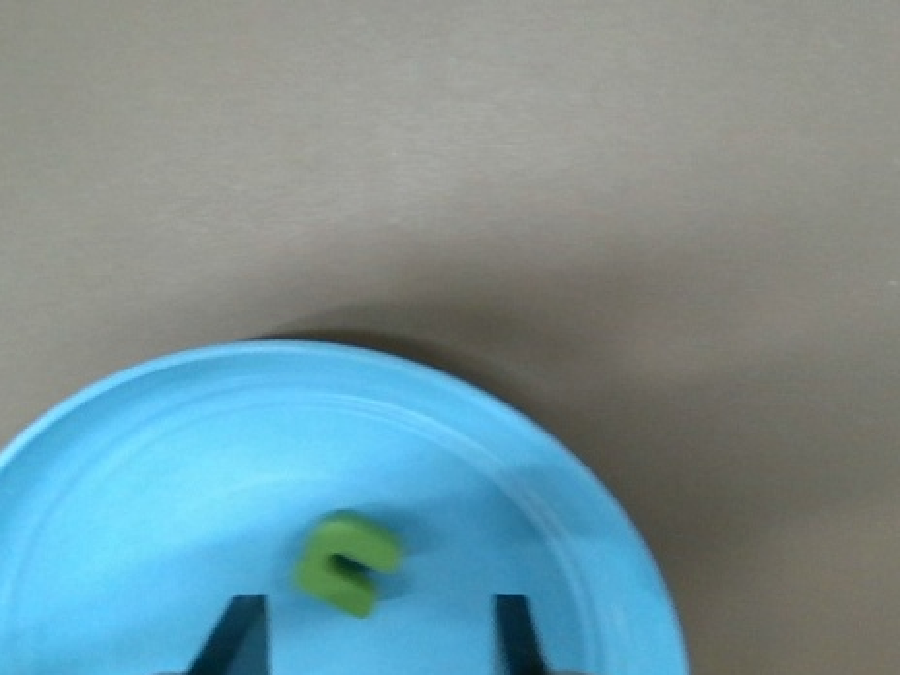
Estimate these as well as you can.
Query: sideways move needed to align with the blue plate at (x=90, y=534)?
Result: Measured left/right from the fingertips, the blue plate at (x=90, y=534) sits 7.9 centimetres left.
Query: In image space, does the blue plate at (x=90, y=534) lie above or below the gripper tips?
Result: The blue plate at (x=90, y=534) appears above the gripper tips in the photo.
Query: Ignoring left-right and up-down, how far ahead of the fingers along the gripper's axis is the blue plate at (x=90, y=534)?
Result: The along-axis distance from the fingertips to the blue plate at (x=90, y=534) works out to 3.5 centimetres.
